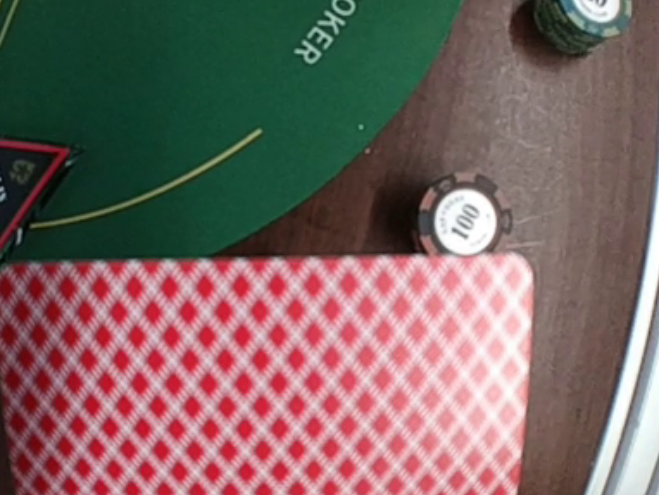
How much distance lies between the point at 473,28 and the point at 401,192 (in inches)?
3.44

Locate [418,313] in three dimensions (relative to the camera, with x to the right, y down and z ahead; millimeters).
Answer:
(10, 7, 63)

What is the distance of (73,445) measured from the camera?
5.9 cm

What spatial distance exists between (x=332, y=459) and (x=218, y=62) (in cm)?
22.3

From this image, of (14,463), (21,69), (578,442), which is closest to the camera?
(14,463)

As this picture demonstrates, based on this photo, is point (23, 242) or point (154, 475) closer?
point (154, 475)

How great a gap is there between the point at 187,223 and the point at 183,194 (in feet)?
0.043

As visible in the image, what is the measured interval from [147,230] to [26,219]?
0.193 ft

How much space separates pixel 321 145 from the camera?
25.4cm

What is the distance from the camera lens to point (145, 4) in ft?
0.814

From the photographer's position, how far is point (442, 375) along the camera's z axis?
0.209 feet

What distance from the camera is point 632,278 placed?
26.7cm

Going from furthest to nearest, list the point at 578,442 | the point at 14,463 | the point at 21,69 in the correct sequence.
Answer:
the point at 578,442 → the point at 21,69 → the point at 14,463

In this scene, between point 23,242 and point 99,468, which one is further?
point 23,242

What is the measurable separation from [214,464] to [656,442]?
29.3 cm

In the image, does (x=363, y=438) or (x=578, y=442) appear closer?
(x=363, y=438)

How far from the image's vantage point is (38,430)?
58 mm

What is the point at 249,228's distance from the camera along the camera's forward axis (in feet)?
0.833

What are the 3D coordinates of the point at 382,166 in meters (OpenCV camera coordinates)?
(0.024, -0.036, 0.259)

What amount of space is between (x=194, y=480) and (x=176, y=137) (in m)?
0.212

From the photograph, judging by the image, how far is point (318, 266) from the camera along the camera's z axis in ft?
0.199

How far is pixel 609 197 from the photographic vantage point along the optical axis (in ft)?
0.870

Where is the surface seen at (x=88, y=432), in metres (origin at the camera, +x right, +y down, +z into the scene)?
(-0.027, 0.021, 0.059)
